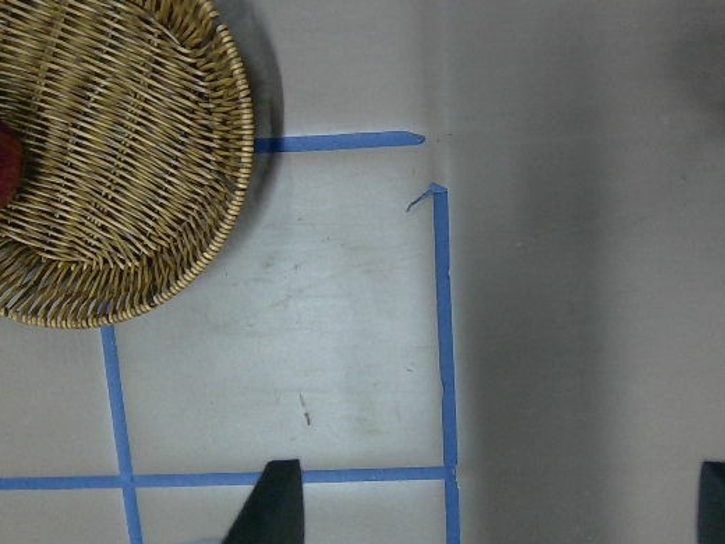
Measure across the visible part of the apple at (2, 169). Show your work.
Physical size ≈ 5.2 cm
Opposite edges: (2, 123), (2, 208)
Apparent size = 208 − 123 = 85 px
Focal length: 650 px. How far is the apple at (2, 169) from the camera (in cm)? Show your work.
Distance = focal length × physical size ÷ apparent size = 650 × 5.2 ÷ 85 = 39.8 cm
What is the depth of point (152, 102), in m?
0.42
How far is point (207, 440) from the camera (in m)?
0.47
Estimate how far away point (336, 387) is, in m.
0.46
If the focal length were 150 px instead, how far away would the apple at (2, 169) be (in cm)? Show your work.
Distance = focal length × physical size ÷ apparent size = 150 × 5.2 ÷ 85 = 9.2 cm
